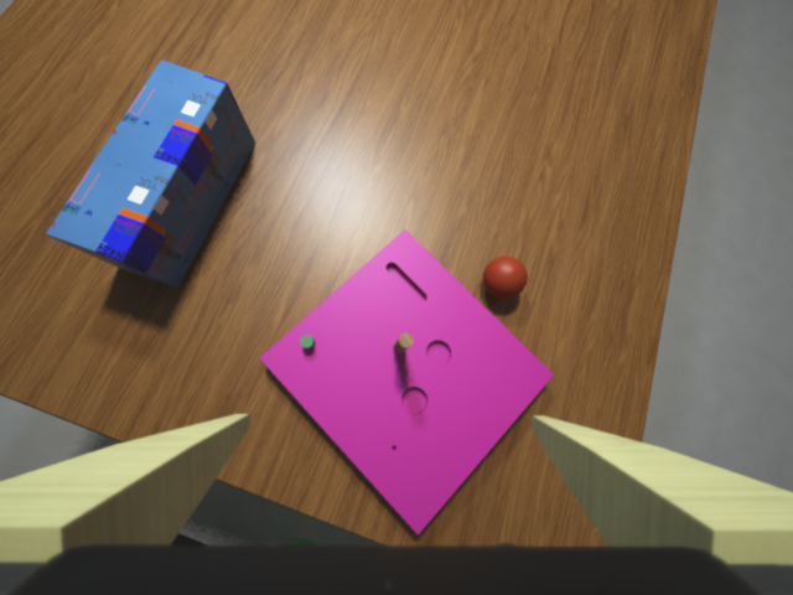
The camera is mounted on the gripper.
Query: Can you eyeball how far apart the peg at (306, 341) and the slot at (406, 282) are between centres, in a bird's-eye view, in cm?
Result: roughly 10.8 centimetres
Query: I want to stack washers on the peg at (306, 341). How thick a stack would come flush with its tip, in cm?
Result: roughly 1.2 centimetres
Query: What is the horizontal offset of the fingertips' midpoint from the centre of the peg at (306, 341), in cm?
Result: roughly 8.0 centimetres
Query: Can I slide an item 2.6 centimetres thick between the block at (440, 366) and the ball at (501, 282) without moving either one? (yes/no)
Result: no
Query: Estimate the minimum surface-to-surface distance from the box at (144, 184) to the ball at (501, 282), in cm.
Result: roughly 28.1 centimetres
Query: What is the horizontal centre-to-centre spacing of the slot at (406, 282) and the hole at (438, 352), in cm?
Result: roughly 7.4 centimetres
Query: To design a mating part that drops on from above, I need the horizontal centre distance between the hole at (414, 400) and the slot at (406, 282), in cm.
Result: roughly 11.1 centimetres
